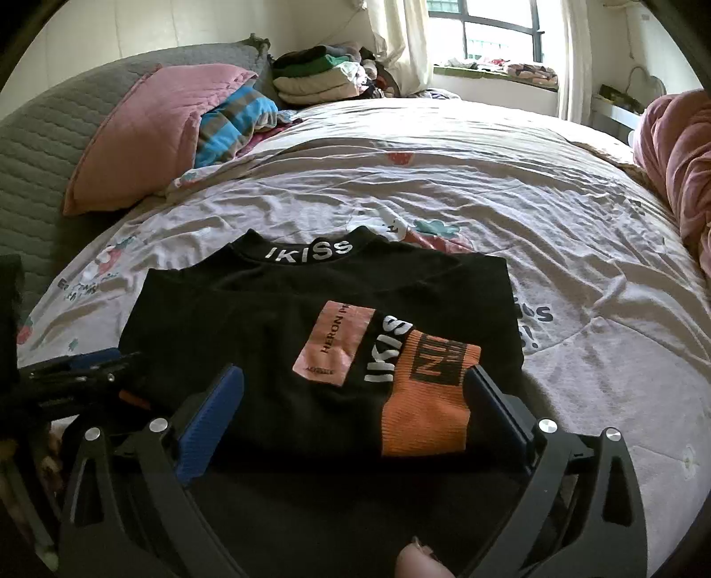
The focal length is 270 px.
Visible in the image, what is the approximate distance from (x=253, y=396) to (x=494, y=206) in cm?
33.9

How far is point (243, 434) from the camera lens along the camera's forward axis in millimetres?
139

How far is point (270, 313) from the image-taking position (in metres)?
0.221

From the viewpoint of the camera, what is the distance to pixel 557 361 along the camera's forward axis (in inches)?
6.50

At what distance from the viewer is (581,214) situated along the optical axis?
0.939ft

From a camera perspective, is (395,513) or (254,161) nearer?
(395,513)

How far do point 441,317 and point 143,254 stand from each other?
0.447 metres

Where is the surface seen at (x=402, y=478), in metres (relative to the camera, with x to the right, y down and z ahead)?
(0.028, 0.105, 0.126)

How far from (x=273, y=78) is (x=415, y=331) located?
5.984 feet

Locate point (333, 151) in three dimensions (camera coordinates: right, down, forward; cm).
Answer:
(-3.8, -27.9, 49.2)

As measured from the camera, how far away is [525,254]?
0.249 m

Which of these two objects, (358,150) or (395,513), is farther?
(358,150)

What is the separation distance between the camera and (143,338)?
0.212 metres

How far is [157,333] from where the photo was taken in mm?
215

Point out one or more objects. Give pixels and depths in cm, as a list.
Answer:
- small black sweater (274, 311): 22.2 cm
- pink pillow (147, 133): 42.0 cm
- orange cuff (426, 404): 14.3 cm
- bedsheet (444, 187): 35.4 cm

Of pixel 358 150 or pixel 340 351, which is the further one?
pixel 358 150

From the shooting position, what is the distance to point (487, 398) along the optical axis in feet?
0.288

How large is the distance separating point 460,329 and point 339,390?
0.097 m
